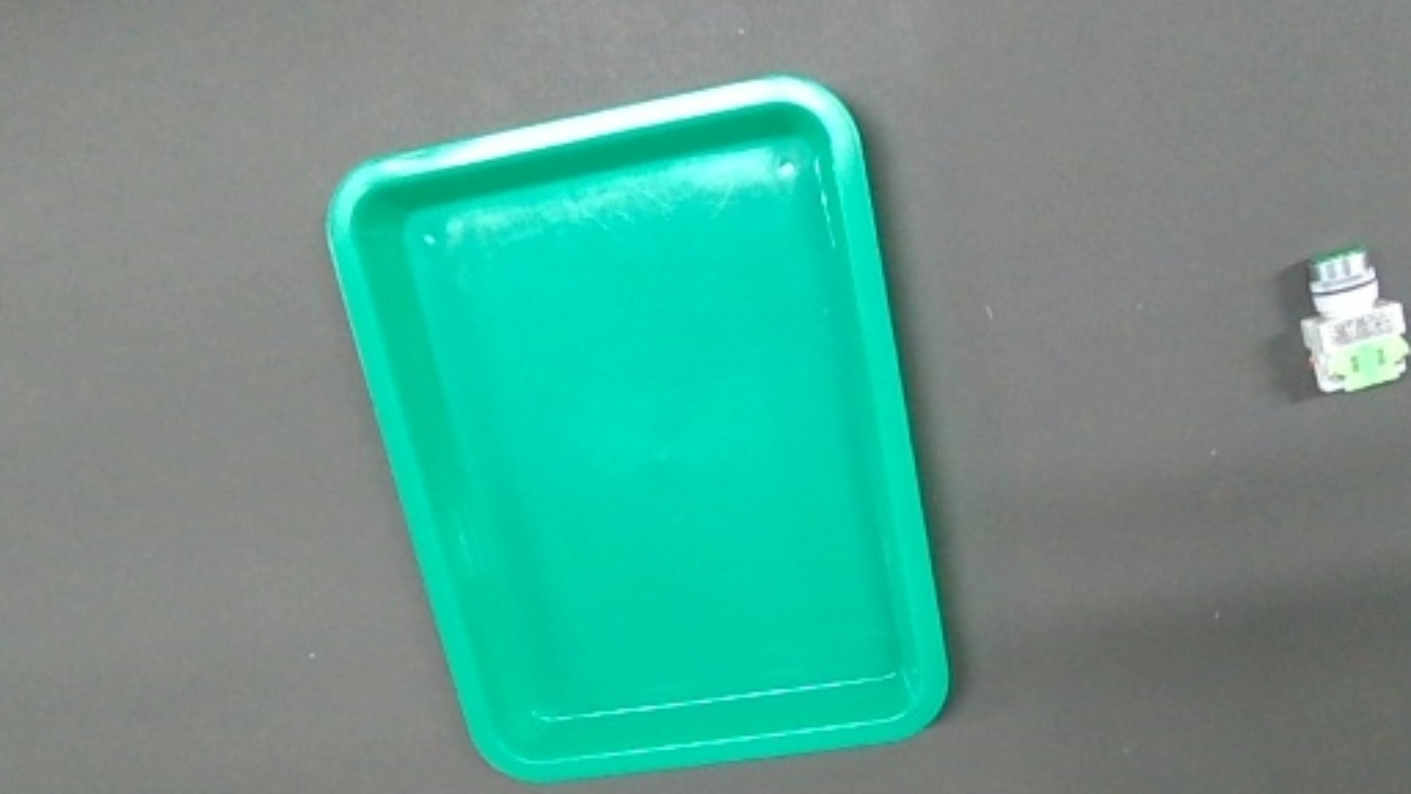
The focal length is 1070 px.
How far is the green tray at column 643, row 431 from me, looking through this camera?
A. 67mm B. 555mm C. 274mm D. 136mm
B
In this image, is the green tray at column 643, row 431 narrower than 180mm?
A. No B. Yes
A
